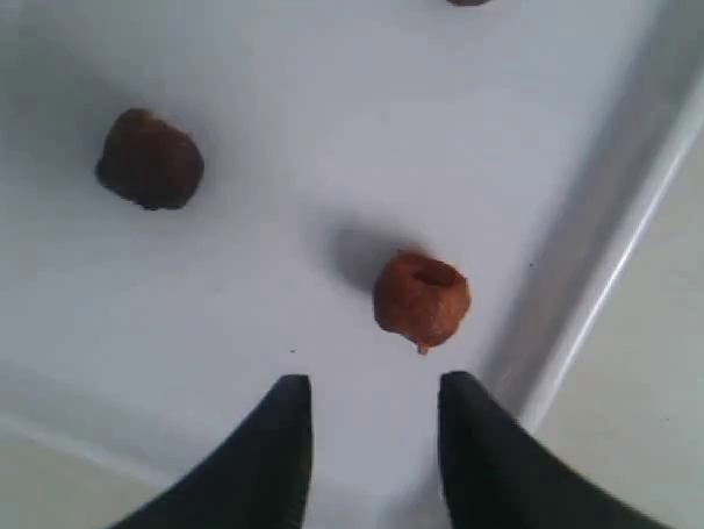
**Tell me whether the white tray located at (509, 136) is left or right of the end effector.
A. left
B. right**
B.

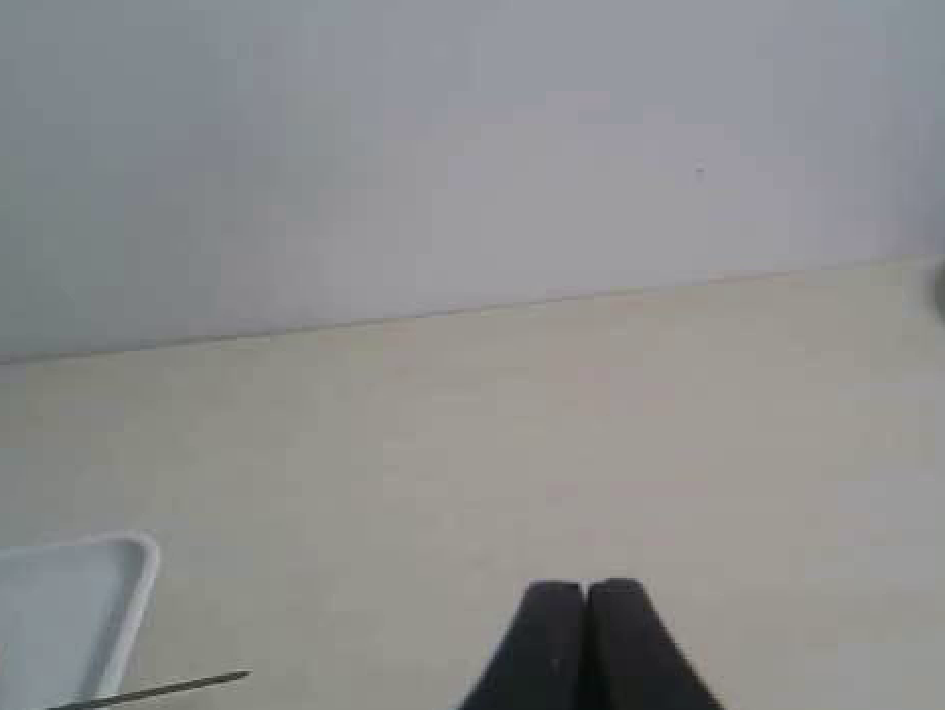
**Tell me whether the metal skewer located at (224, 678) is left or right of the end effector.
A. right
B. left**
B.

